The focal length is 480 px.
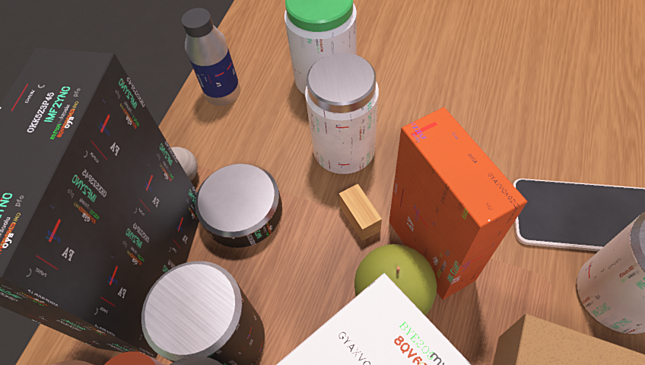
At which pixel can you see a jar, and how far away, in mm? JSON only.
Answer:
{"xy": [342, 112], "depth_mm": 431}

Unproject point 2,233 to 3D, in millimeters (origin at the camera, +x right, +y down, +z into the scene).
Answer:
(-173, 27, 259)

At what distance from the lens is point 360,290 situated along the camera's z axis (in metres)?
0.408

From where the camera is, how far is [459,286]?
1.425 feet

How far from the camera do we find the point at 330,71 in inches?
17.36

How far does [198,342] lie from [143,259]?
3.84 inches

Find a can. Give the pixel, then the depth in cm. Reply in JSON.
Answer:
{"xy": [239, 204], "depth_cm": 47.3}

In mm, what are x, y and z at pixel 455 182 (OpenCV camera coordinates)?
(90, 0, 326)

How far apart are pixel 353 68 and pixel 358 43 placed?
0.198m

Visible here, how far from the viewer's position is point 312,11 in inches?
18.99

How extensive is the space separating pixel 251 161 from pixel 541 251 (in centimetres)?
31.7

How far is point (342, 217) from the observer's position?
49.8 cm

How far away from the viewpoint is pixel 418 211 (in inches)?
15.67

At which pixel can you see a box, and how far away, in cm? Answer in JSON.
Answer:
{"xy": [450, 200], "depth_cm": 33.2}

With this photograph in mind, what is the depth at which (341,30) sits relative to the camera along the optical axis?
49.2cm

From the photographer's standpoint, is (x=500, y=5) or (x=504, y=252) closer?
(x=504, y=252)

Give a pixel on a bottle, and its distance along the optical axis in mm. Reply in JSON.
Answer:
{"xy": [210, 58], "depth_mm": 518}

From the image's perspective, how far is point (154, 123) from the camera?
388mm

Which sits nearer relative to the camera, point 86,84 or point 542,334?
point 86,84

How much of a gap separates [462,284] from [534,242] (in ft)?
0.296

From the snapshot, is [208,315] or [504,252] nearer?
[208,315]
